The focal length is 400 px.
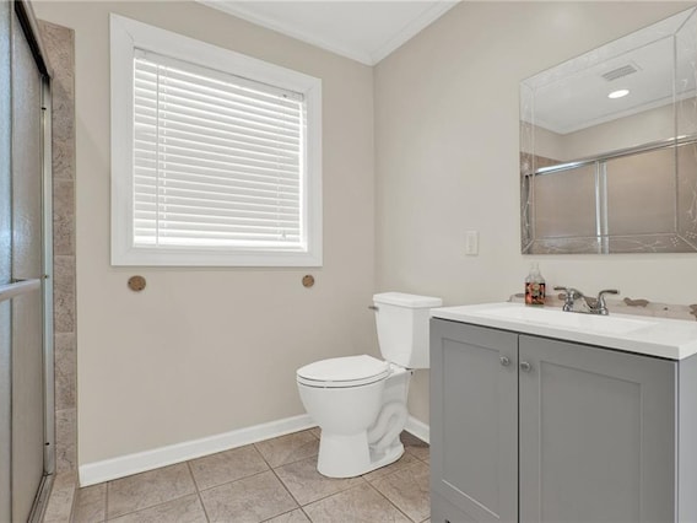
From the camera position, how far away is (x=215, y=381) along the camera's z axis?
219 cm

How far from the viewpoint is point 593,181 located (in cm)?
149

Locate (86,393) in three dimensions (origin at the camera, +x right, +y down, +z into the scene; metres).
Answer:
(-1.20, 0.61, 1.87)

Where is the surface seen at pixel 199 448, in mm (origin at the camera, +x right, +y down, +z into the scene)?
(-782, 986, 2126)

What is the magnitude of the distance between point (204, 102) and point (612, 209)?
202 centimetres

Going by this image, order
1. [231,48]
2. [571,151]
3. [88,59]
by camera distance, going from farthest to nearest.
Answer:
[231,48]
[88,59]
[571,151]

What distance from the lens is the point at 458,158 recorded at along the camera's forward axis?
6.72ft

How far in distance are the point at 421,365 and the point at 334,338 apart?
0.71 m

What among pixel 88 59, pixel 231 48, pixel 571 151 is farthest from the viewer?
pixel 231 48

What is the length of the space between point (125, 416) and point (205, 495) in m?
0.56

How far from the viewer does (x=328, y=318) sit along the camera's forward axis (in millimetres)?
2547

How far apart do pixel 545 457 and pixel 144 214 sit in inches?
78.3

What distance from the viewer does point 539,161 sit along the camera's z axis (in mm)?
1676

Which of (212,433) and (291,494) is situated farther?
(212,433)

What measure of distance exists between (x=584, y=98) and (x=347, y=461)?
1.87 metres

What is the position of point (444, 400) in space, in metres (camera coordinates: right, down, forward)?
(0.36, 0.52, 1.48)

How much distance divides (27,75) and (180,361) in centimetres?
137

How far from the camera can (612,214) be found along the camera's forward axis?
1431 mm

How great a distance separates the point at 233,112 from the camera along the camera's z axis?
2.27 meters

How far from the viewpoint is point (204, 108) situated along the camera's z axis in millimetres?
2183

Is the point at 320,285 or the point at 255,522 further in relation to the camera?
the point at 320,285

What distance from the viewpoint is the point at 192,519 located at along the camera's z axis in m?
1.60

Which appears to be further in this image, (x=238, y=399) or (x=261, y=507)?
(x=238, y=399)
